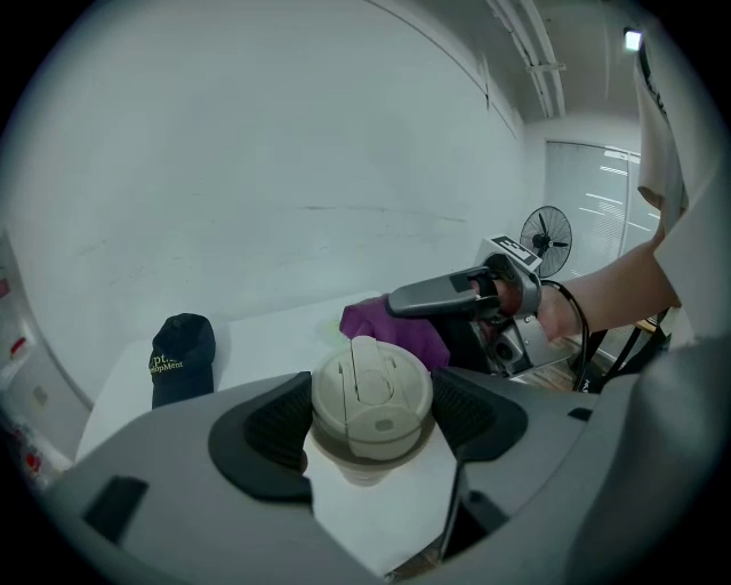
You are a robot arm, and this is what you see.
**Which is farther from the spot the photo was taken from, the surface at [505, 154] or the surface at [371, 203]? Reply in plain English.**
Farther: the surface at [505, 154]

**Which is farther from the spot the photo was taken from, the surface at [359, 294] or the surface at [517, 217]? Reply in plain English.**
Farther: the surface at [517, 217]

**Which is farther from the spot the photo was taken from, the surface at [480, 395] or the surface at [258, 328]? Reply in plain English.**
Farther: the surface at [258, 328]

